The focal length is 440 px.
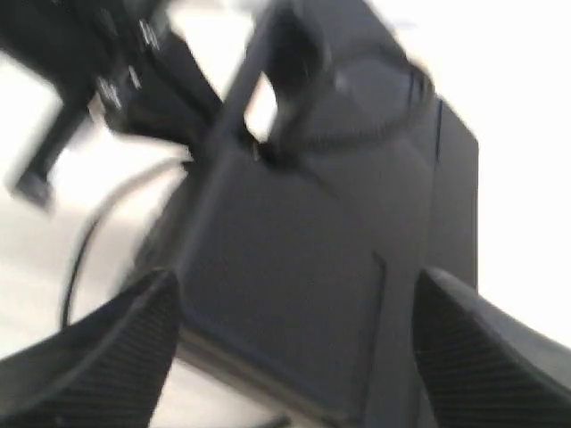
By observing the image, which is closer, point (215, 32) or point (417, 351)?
point (417, 351)

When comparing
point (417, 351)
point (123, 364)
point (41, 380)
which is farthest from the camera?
point (417, 351)

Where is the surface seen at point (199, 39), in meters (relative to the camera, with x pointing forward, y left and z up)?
(0.632, 0.122, 0.225)

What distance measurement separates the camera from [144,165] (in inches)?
18.77

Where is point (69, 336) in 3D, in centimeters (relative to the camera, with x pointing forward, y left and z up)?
(7.8, 3.8, -2.5)

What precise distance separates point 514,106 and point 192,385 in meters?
0.438

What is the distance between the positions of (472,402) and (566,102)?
1.685ft

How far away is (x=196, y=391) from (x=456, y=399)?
0.265 m

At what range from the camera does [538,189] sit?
42.1cm

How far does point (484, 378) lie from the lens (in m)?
0.081

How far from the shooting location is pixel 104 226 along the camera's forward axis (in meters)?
0.428

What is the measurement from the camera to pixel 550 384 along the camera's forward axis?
6.4cm

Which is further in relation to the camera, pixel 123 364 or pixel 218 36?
pixel 218 36

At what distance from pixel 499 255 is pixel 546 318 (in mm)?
60

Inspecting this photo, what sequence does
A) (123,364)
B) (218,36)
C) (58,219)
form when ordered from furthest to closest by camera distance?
(218,36) > (58,219) > (123,364)

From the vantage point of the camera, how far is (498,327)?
0.085 meters

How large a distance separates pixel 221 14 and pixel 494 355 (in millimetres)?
662

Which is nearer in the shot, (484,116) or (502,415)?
(502,415)

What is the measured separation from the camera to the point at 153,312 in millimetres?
97

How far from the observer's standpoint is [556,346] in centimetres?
8.0

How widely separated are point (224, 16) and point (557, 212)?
502 millimetres

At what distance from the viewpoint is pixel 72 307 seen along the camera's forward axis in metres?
0.375

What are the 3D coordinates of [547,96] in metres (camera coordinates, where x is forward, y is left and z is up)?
(0.502, -0.297, 0.113)
